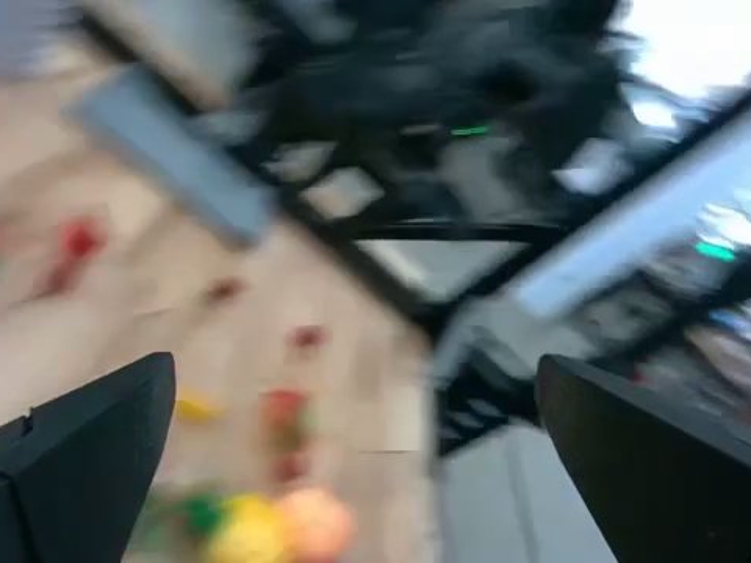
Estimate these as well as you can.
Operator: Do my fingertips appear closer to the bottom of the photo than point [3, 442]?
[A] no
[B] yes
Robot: A
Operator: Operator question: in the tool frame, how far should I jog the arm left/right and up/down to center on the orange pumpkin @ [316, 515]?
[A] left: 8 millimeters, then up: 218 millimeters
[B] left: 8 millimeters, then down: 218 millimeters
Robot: B
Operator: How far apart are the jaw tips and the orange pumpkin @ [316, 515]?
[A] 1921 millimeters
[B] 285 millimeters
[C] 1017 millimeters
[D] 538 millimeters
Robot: B
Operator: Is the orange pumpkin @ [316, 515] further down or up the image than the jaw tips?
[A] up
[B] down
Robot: B
